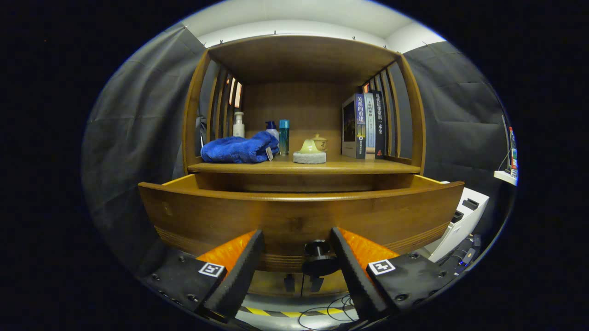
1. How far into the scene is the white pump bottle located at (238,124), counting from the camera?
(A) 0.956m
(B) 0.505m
B
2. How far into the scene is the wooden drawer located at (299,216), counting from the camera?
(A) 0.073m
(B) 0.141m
B
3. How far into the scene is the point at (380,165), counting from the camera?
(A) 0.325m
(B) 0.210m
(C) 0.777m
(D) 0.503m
A
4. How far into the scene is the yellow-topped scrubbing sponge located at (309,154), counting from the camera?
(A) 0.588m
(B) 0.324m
B
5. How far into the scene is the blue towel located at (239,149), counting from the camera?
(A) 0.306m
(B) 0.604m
A
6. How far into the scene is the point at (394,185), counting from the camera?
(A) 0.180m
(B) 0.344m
B
